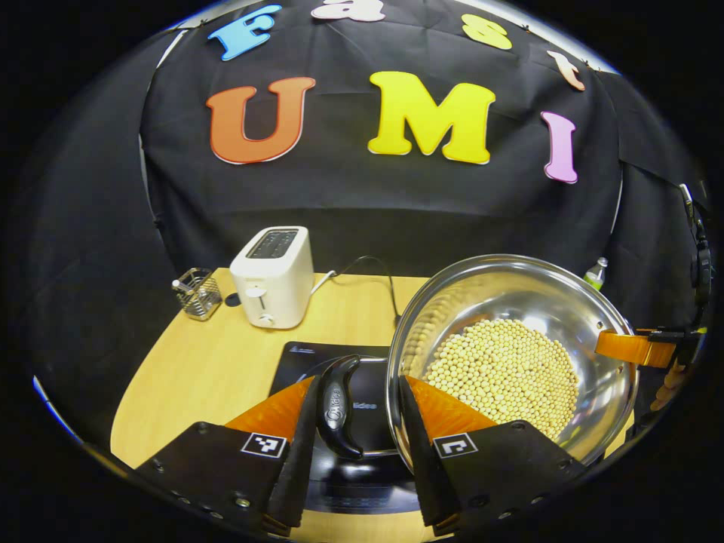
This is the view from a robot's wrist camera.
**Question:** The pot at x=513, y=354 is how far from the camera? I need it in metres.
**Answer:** Close to 0.188 metres.

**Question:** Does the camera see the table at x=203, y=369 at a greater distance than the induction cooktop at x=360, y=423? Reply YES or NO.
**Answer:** YES

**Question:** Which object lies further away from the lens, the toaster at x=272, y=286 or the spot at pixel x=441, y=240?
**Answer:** The spot at pixel x=441, y=240 sits farther back.

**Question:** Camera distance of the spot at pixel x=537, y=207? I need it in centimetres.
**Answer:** It's roughly 57.1 centimetres from the lens.

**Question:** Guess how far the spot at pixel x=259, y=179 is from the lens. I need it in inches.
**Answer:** That's 21.8 inches.

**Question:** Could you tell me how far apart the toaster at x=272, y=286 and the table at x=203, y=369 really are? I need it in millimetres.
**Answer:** Estimated: 228 millimetres.

